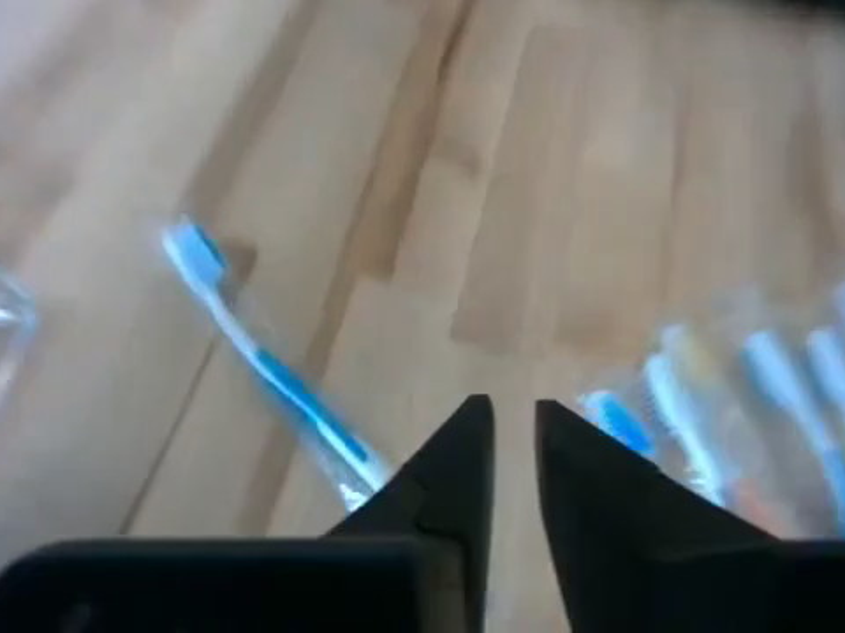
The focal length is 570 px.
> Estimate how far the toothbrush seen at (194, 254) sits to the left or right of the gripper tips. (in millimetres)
left 124mm
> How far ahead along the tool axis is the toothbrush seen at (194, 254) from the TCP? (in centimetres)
approx. 13.7cm
